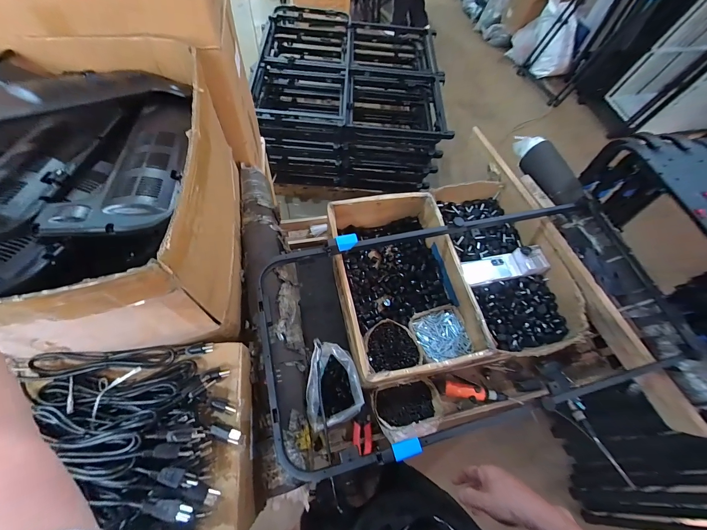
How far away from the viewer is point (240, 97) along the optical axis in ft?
2.767

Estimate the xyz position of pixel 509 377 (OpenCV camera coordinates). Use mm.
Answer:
(477, 343, 921)

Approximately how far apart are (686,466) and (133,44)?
1.870 meters

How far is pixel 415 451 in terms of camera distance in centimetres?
57.1

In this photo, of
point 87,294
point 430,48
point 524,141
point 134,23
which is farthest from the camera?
point 430,48

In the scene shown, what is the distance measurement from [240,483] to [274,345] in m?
0.256

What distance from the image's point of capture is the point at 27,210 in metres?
0.401

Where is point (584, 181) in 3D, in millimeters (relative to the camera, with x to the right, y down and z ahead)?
(967, -351, 1261)

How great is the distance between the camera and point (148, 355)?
606 millimetres

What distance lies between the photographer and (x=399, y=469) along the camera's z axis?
1011 mm

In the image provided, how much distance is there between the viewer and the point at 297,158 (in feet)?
5.794

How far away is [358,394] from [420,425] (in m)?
0.182

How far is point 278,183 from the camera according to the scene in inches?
75.91

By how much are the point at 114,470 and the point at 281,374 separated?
29.7 centimetres

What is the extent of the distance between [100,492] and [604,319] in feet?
3.821

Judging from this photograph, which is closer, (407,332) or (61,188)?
(61,188)

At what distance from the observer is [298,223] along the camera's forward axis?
1085 mm

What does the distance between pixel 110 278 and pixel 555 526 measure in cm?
69.8

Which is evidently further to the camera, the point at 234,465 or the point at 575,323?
the point at 575,323

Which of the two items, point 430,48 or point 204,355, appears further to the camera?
point 430,48

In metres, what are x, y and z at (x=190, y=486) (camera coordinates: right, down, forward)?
(-0.253, 0.345, 0.469)

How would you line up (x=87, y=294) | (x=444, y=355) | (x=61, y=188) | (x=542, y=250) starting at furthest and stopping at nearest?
1. (x=542, y=250)
2. (x=444, y=355)
3. (x=61, y=188)
4. (x=87, y=294)

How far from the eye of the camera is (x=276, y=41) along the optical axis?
6.642ft
